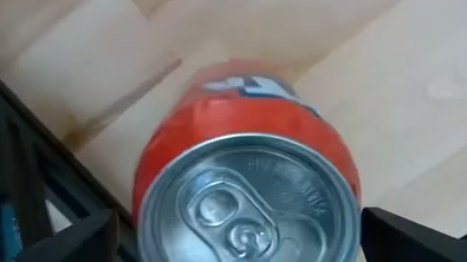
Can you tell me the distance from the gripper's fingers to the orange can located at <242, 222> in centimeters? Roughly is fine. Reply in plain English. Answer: Roughly 2 cm.
